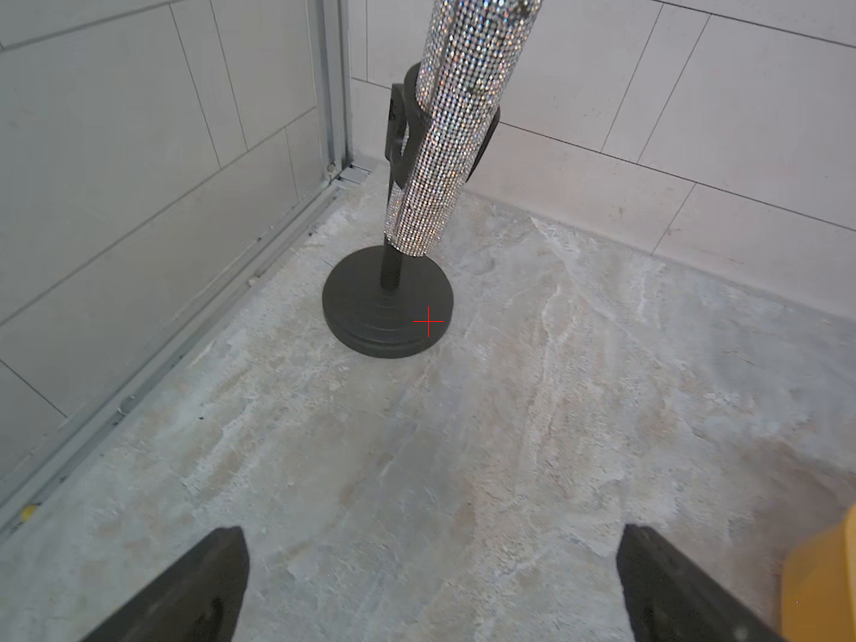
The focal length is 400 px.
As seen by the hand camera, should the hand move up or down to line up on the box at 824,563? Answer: down
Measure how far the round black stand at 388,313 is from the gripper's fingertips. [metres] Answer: 0.232 metres
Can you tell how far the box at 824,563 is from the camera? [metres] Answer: 0.211 metres
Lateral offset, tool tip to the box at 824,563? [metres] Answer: right: 0.205 metres
